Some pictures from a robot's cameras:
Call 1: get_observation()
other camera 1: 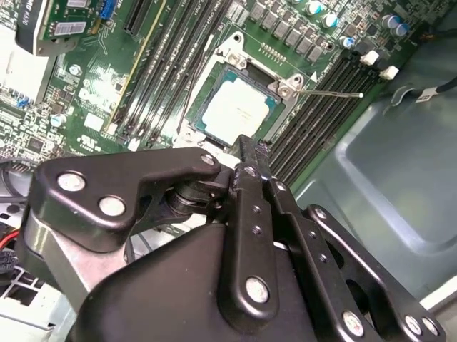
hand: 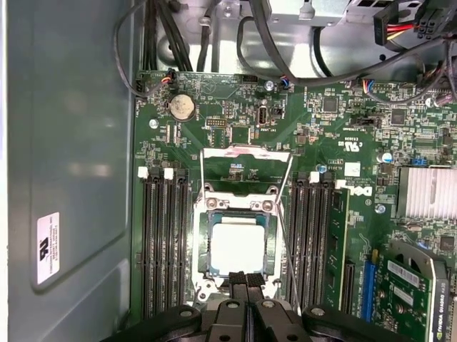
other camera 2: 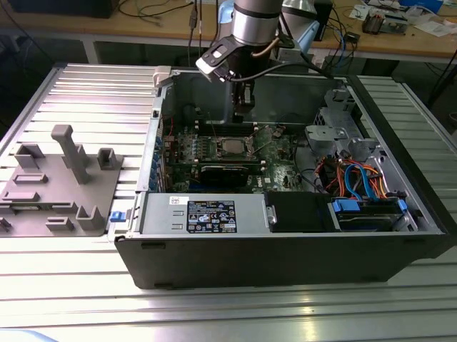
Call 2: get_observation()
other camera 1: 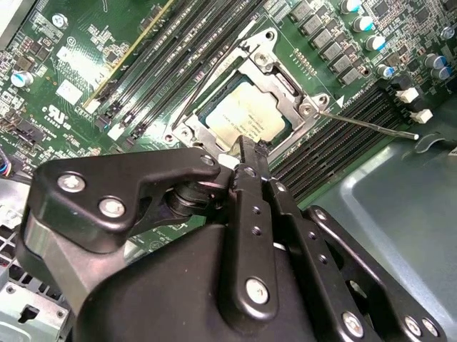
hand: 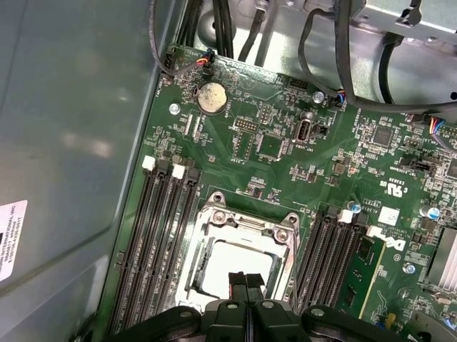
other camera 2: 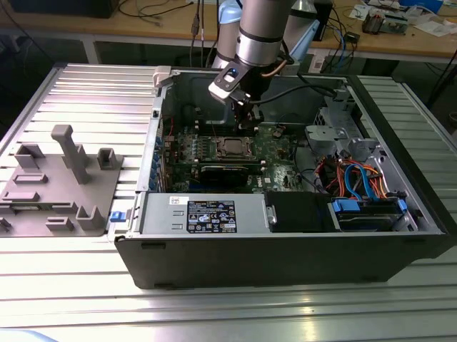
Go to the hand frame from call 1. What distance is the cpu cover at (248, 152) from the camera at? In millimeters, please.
233 millimetres
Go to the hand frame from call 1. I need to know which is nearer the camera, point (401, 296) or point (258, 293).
point (258, 293)
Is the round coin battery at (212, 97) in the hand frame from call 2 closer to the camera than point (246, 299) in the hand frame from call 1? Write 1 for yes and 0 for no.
0
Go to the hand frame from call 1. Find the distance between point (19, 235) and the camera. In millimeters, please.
111 millimetres
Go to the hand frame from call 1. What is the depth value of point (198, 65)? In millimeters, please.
243 millimetres
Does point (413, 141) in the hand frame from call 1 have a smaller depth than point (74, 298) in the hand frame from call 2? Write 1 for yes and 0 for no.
0
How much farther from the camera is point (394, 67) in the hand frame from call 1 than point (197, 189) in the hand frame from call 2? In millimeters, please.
44 millimetres
